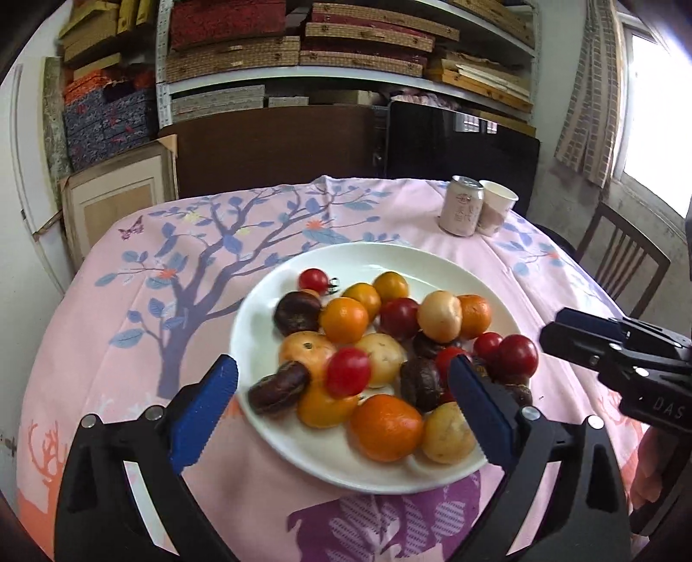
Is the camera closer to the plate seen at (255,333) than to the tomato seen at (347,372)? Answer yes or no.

No.

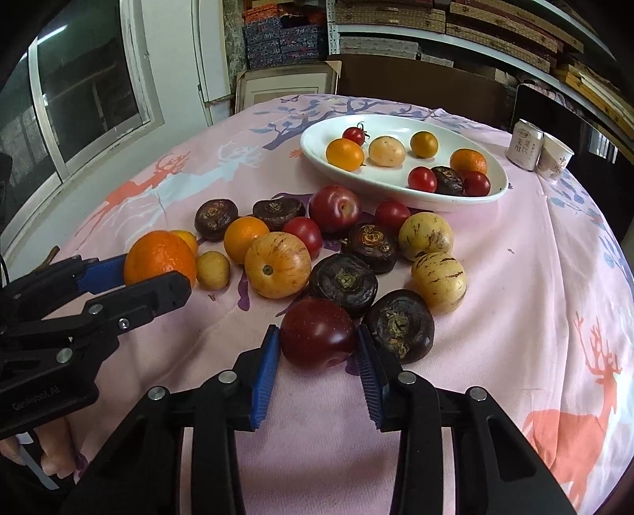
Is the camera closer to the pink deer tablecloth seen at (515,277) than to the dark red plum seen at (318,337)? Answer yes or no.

No.

